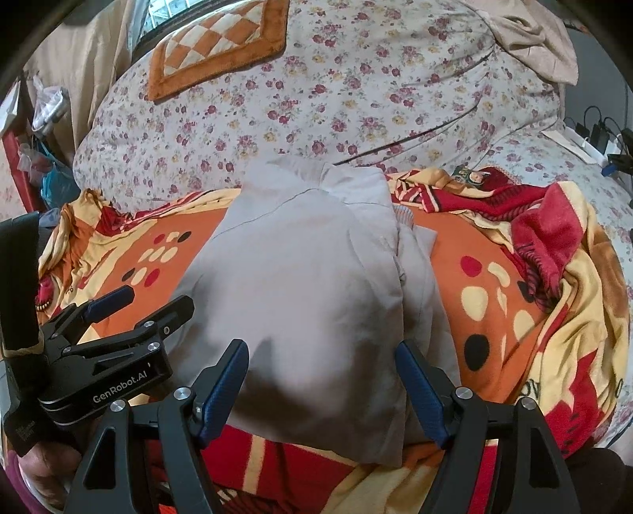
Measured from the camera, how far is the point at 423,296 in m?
0.142

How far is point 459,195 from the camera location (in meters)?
0.332

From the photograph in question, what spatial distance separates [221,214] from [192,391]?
16.22 inches

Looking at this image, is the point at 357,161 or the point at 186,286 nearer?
the point at 186,286

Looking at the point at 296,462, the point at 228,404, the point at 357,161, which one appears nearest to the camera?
the point at 228,404

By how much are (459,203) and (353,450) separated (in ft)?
1.146

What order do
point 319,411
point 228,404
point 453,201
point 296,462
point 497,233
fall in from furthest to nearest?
1. point 453,201
2. point 497,233
3. point 296,462
4. point 319,411
5. point 228,404

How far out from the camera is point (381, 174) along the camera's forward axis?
25.5cm

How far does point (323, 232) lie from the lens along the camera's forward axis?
17.0 cm

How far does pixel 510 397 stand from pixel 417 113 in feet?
1.614

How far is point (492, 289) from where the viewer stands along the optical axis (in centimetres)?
18.9

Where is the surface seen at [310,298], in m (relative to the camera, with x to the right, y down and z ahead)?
(-0.005, 0.011, 0.140)

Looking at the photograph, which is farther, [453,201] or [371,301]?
[453,201]

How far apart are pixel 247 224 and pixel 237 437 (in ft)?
0.625

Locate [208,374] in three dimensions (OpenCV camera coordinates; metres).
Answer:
(-0.042, 0.037, 0.082)

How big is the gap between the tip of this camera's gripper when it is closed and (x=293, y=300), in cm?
3.3

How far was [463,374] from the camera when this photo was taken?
15.5 cm

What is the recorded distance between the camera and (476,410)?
59 mm

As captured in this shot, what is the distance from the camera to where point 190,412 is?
0.065 metres

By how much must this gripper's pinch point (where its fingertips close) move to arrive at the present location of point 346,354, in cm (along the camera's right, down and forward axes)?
(1.3, 0.1, -1.1)

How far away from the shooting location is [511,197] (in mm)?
274

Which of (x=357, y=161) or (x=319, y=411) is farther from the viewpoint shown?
(x=357, y=161)

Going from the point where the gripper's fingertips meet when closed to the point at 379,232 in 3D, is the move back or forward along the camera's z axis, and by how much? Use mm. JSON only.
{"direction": "forward", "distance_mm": 33}

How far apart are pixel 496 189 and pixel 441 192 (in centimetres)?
10.3

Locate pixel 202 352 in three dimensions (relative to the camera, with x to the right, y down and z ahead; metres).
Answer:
(-0.082, 0.052, 0.154)

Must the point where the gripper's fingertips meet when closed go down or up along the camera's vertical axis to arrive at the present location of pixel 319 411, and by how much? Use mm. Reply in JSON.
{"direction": "down", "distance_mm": 31}

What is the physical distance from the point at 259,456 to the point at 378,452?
3.82 inches
